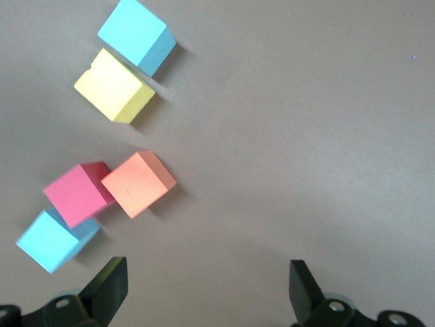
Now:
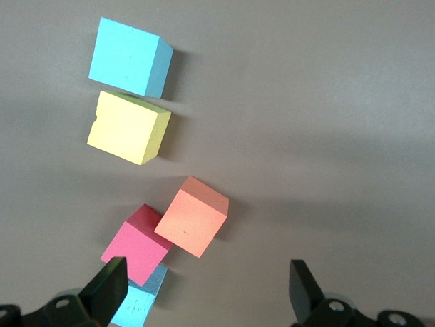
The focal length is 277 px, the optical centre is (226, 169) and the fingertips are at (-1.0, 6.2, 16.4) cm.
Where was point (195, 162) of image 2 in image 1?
[160, 141]
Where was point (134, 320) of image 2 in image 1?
[50, 258]
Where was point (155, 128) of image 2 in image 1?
[136, 97]
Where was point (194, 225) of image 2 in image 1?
[137, 188]
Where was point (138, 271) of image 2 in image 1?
[72, 213]
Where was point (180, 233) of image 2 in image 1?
[123, 191]
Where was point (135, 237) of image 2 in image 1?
[82, 180]
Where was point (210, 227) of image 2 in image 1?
[150, 194]
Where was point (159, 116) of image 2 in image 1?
[143, 88]
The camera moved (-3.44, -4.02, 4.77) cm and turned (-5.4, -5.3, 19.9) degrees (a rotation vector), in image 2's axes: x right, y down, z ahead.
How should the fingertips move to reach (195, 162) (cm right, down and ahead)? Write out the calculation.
In image 1: (160, 141)
Lens distortion: small
Corrected for the turn = (160, 141) rotated by (5.4, 5.3, -19.9) degrees = (176, 135)
Parallax in y = 135 - 162 = -27 px
Pixels from centre = 135 - 169 = -34 px
Depth = (focal length * move down - pixels from centre * move ahead) / parallax = (277 * (-4.02) - (-34) * 4.77) / (-27) = (-1113.54 - (-162.18)) / (-27) = -951.36 / (-27) = 35.2 cm
Right of the camera = (x - centre x) * depth / focal length = (195 - 226) * 35.2 / 277 = -3.9 cm
Down from the camera = (y - centre y) * depth / focal length = (162 - 169) * 35.2 / 277 = -0.9 cm
From the fingertips = (right, down, depth) - fingertips = (-3.9, -0.9, 35.2) - (-1.0, 6.2, 16.4) = (-2.9, -7.1, 18.8) cm
Would the fingertips close on that exact spot? no
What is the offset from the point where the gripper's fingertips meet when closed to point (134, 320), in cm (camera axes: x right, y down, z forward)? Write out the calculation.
In image 1: (50, 258)
Lens distortion: small
Corrected for the turn = (50, 258) rotated by (5.4, 5.3, -19.9) degrees = (121, 273)
Parallax in y = 273 - 320 = -47 px
Pixels from centre = 273 - 169 = 104 px
Depth = (focal length * move down - pixels from centre * move ahead) / parallax = (277 * (-4.02) - 104 * 4.77) / (-47) = (-1113.54 - 496.08) / (-47) = -1609.62 / (-47) = 34.2 cm
Right of the camera = (x - centre x) * depth / focal length = (134 - 226) * 34.2 / 277 = -11.4 cm
Down from the camera = (y - centre y) * depth / focal length = (320 - 169) * 34.2 / 277 = 18.6 cm
From the fingertips = (right, down, depth) - fingertips = (-11.4, 18.6, 34.2) - (-1.0, 6.2, 16.4) = (-10.4, 12.4, 17.8) cm
Would the fingertips close on that exact spot? no
